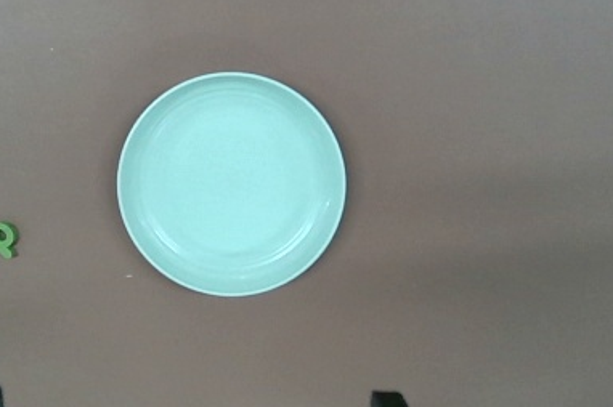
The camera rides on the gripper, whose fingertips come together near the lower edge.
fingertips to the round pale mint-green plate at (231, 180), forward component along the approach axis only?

around 399 mm

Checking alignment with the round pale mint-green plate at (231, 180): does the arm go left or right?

right

